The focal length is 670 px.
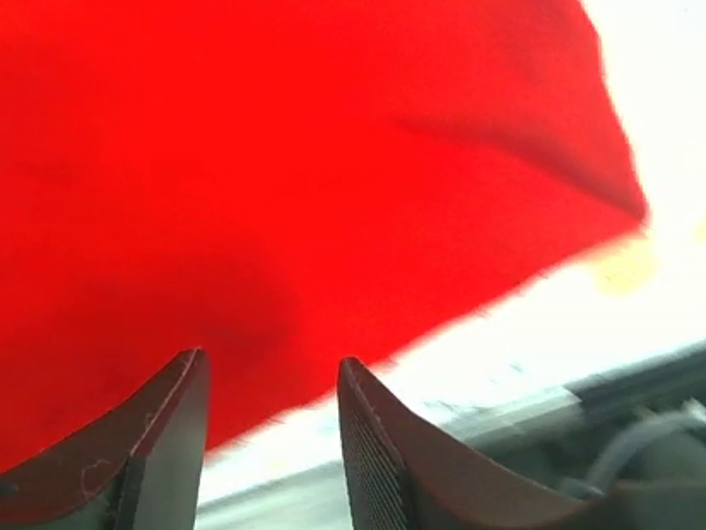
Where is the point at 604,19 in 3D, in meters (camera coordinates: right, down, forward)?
(0.095, -0.093, 0.270)

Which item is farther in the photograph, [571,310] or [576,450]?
[576,450]

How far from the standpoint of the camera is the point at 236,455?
0.344 metres

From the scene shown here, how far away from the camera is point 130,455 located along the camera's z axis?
8.4 cm

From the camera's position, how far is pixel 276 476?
0.352 m

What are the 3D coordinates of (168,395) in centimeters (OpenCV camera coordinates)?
(-3.2, 2.2, 11.1)

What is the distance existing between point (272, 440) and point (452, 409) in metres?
0.093

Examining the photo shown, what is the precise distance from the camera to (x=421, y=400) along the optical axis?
1.119 feet

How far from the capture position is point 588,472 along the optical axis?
14.50 inches

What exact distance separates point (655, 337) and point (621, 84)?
12.9 centimetres

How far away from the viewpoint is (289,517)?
1.198 ft

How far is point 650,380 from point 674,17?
17.5cm

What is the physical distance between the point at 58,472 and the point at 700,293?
32.5cm

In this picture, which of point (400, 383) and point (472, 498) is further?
point (400, 383)

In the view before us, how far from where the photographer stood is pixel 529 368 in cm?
34.1

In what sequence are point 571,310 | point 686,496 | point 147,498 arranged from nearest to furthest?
point 686,496, point 147,498, point 571,310

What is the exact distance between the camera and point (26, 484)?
7.1 centimetres
